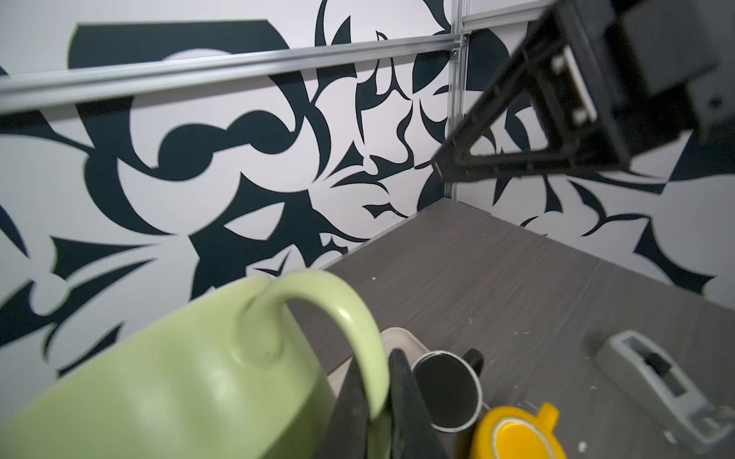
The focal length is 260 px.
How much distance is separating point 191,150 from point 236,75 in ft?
0.443

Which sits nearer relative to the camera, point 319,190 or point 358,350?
point 358,350

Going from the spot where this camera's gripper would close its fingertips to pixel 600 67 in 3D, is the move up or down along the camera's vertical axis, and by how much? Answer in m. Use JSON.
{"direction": "up", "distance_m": 0.102}

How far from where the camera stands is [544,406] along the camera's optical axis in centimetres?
27.6

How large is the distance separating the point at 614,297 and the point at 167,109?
2.646 feet

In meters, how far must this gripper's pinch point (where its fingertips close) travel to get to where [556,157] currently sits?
0.109

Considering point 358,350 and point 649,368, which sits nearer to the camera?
point 358,350

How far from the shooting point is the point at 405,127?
68.9 centimetres

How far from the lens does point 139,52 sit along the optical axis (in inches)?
13.48

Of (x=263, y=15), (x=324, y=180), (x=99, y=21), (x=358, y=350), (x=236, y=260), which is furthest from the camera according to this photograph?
(x=324, y=180)

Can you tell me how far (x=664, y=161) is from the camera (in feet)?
1.560

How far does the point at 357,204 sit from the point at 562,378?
1.651 feet

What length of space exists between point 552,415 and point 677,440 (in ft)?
0.604

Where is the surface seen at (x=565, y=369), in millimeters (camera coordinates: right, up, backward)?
(277, -207, -378)

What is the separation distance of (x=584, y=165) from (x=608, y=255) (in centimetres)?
68.2

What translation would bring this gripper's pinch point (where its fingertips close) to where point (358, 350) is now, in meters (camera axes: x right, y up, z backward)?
(-0.005, 0.017, 0.022)

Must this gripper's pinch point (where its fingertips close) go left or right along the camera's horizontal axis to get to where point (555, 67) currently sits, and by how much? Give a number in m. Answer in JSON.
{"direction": "right", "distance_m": 0.073}

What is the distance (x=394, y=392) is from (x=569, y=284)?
57.5cm

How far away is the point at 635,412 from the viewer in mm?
327

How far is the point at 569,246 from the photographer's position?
0.594 meters

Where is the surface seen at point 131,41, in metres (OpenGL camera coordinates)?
(-0.322, 0.218, -0.335)

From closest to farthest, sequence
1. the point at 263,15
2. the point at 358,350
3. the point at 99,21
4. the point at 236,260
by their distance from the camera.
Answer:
1. the point at 358,350
2. the point at 99,21
3. the point at 263,15
4. the point at 236,260

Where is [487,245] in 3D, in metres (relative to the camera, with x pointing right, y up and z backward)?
(0.268, -0.060, -0.626)

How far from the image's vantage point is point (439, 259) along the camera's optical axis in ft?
1.970

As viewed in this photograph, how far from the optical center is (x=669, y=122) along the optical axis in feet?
0.317

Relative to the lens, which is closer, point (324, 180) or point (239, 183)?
point (239, 183)

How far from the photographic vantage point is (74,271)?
37.5cm
